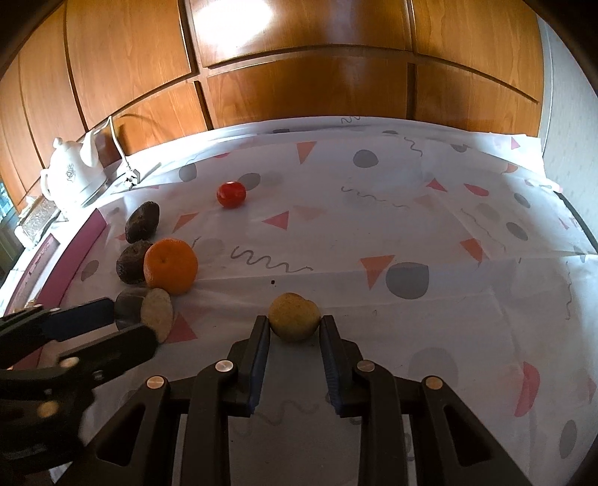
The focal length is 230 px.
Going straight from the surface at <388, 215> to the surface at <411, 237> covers 3.2 cm.
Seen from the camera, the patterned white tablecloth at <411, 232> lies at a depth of 16.6 cm.
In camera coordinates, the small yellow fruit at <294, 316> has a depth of 11.1 cm.
